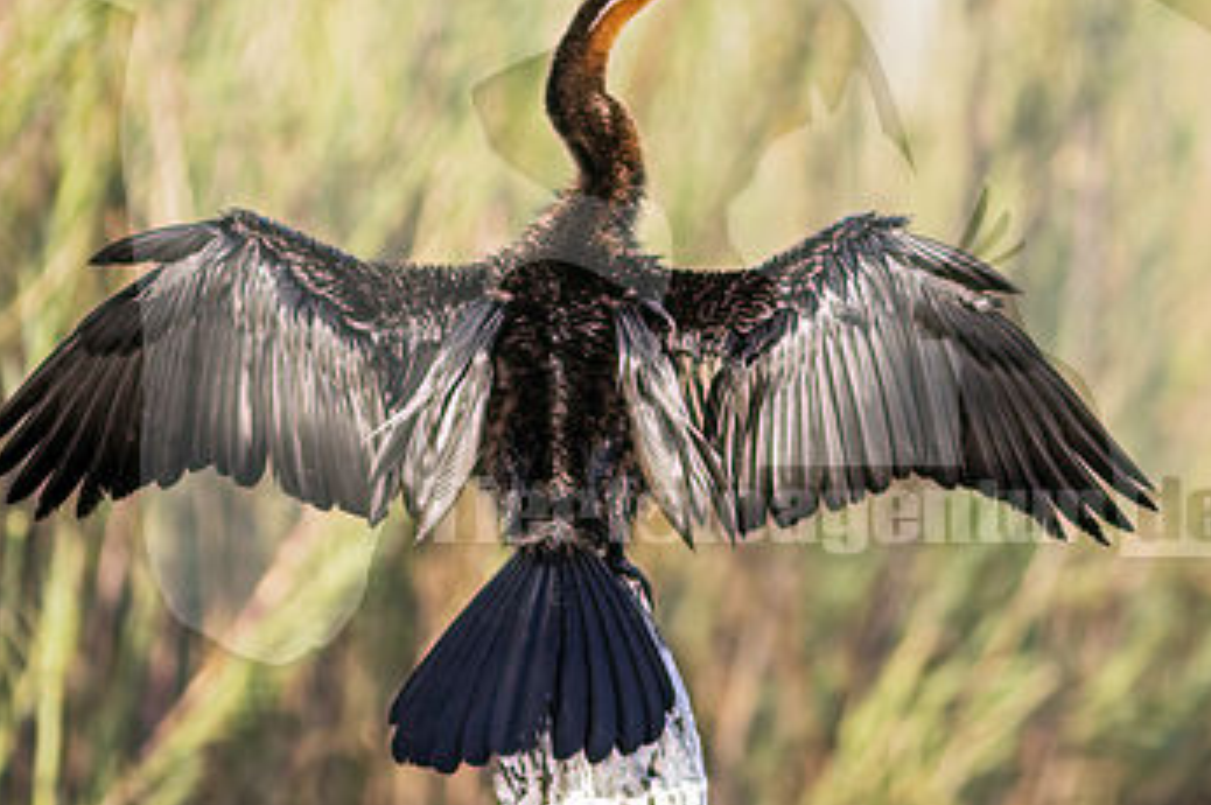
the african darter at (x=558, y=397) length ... 0.91 m
